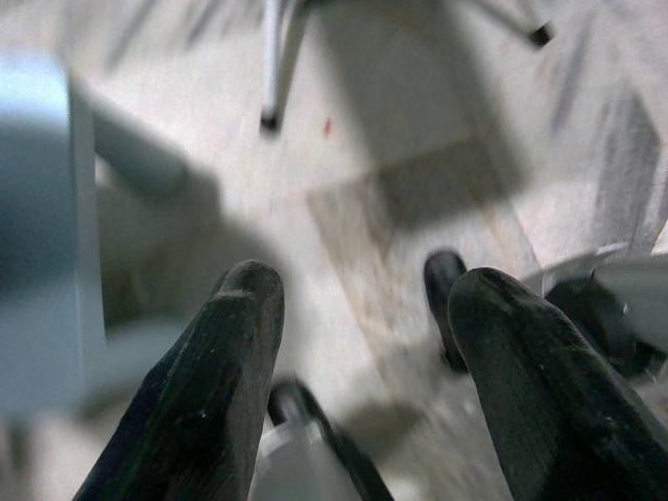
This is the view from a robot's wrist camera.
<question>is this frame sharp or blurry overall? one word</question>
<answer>Blurry</answer>
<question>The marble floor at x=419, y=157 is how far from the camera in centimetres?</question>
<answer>67.5</answer>
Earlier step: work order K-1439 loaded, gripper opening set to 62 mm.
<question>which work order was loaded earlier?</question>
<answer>Work order K-1439 was loaded.</answer>
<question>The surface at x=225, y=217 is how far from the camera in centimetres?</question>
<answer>65.7</answer>
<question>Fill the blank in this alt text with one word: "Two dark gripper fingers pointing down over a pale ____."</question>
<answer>floor</answer>
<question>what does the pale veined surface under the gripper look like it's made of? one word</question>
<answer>Marble</answer>
